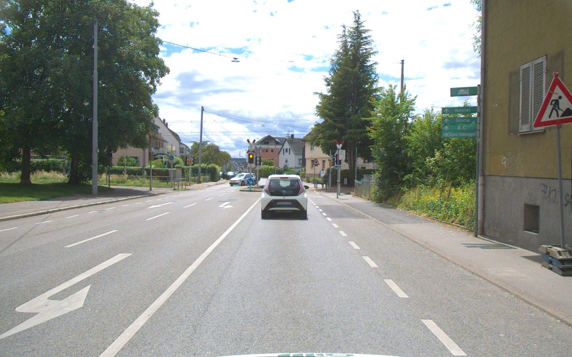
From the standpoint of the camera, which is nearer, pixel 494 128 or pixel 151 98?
pixel 494 128

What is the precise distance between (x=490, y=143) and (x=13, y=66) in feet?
94.1

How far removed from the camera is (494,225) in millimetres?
11162

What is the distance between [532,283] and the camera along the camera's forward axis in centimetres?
683

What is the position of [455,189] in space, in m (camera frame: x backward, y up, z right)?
(-16.45, -0.44, 5.63)

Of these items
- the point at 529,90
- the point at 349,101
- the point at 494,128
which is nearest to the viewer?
the point at 529,90

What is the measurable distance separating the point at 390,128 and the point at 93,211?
14.2 meters

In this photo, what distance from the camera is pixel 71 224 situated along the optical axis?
14584 millimetres

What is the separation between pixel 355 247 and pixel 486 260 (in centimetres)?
268

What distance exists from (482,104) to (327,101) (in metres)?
49.1

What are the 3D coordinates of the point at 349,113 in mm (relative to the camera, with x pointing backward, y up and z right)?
(-52324, 6405, 6402)

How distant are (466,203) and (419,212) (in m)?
3.67

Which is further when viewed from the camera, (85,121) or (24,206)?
(85,121)

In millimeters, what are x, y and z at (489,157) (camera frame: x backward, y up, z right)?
(-11097, 390, 4587)

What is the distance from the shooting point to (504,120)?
10680 millimetres

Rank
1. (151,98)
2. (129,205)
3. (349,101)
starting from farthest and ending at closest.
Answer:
1. (349,101)
2. (151,98)
3. (129,205)

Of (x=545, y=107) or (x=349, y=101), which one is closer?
(x=545, y=107)

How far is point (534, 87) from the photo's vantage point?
30.5ft

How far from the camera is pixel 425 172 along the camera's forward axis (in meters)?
20.4

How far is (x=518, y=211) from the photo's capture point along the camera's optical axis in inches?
396

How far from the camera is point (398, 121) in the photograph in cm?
2531

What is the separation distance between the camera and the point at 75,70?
28644mm

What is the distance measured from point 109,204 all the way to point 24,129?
10270 mm
